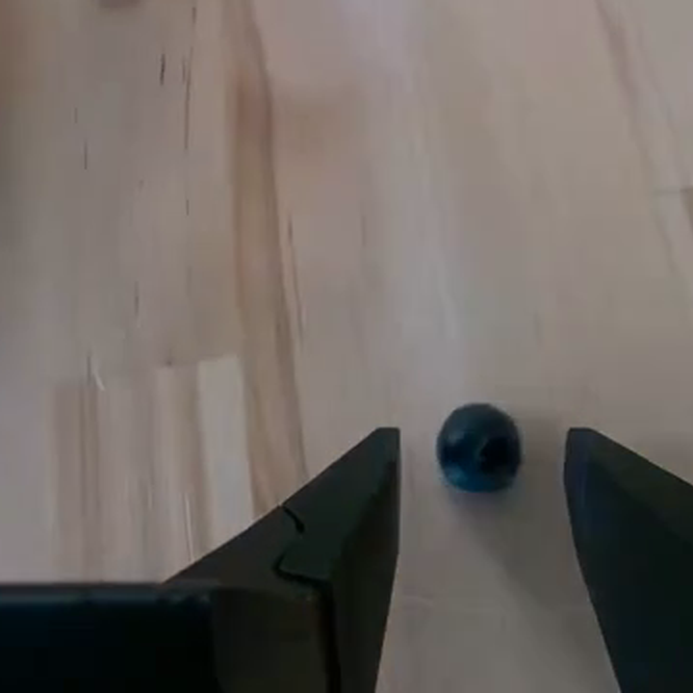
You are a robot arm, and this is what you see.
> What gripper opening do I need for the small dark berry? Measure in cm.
1.5 cm
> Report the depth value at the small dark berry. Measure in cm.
10.6 cm
